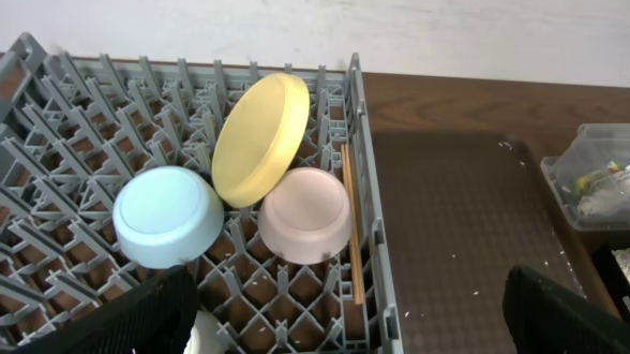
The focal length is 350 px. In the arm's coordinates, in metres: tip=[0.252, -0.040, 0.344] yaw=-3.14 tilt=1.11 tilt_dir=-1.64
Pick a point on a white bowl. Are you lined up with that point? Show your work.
White bowl: pixel (167, 216)
Where the gripper would land if lowered straight down: below the image
Offset right in the image ~ -0.153 m
Offset up in the image ~ 0.144 m
Image right, in the arm's axes = (cos(yaw), sin(yaw)) = (cos(-3.14), sin(-3.14)) = (-1.000, -0.002)
Image up, in the arm's axes = (-sin(yaw), cos(yaw)) = (0.002, -1.000)
Move = offset right * image right + offset up * image up = -0.153 * (-1.000, -0.002) + 0.144 * (0.002, -1.000) = (0.153, -0.144) m
Goal = tip + move = (0.252, -0.040) + (0.153, -0.144) = (0.405, -0.184) m
Length of the move = sqrt(0.153**2 + (-0.144)**2) = 0.210 m
Lined up (within 0.02 m)? 0.210 >= 0.02, so no
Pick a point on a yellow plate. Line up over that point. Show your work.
Yellow plate: pixel (263, 130)
Where the gripper would land if lowered straight down: below the image
Offset right in the image ~ -0.064 m
Offset up in the image ~ 0.239 m
Image right, in the arm's axes = (cos(yaw), sin(yaw)) = (cos(-3.14), sin(-3.14)) = (-1.000, -0.002)
Image up, in the arm's axes = (-sin(yaw), cos(yaw)) = (0.002, -1.000)
Move = offset right * image right + offset up * image up = -0.064 * (-1.000, -0.002) + 0.239 * (0.002, -1.000) = (0.064, -0.239) m
Goal = tip + move = (0.252, -0.040) + (0.064, -0.239) = (0.316, -0.279) m
Length of the move = sqrt(0.064**2 + (-0.239)**2) = 0.247 m
Lined up before moving (within 0.02 m)? 0.247 >= 0.02, so no
